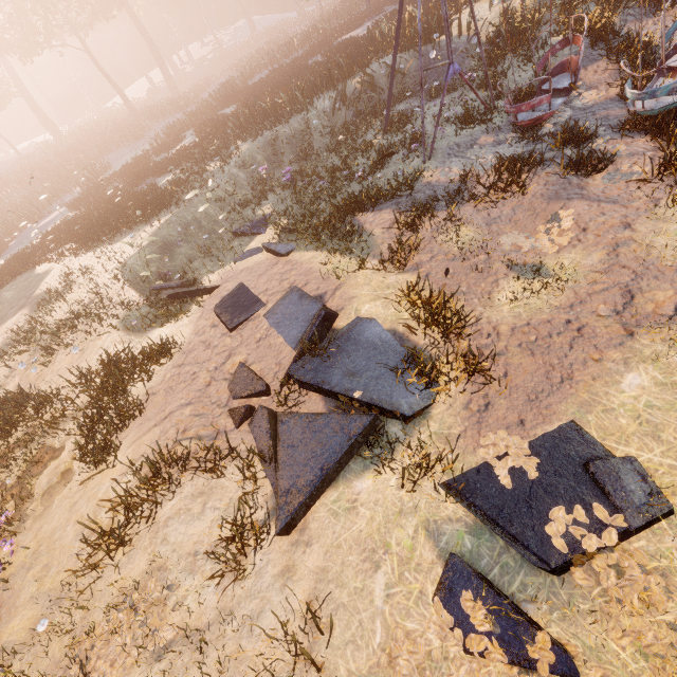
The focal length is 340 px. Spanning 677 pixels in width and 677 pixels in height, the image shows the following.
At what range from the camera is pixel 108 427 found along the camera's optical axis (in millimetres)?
6859

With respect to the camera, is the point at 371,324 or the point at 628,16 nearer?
the point at 371,324

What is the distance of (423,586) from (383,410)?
2084 mm

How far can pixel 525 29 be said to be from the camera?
1190 cm

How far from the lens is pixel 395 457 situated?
4.46 m

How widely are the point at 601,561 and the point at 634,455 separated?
116 centimetres

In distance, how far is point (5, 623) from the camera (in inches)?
190

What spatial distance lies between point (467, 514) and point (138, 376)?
7485 mm

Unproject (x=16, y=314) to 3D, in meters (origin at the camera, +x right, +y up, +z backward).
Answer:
(-12.76, 0.94, -13.41)

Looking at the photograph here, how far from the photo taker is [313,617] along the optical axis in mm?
3363

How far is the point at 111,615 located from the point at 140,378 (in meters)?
4.97

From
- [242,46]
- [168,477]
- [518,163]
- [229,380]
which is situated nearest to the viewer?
[168,477]

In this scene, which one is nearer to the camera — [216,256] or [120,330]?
[120,330]

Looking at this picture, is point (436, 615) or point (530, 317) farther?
point (530, 317)

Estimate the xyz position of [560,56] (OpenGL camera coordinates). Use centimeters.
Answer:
(672, 855, -1027)

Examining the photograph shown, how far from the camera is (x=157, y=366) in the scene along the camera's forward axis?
8.26 m

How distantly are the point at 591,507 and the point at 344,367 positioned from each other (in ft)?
11.5

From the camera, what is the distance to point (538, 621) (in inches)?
121

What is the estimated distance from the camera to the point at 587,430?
3.89 m

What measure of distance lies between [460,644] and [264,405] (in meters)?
4.15

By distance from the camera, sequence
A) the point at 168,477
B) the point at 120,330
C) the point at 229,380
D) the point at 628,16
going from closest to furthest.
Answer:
the point at 168,477 → the point at 229,380 → the point at 120,330 → the point at 628,16

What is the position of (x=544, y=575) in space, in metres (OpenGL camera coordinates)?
(1.97, -2.28, -3.25)

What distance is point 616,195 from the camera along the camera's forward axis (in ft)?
20.7
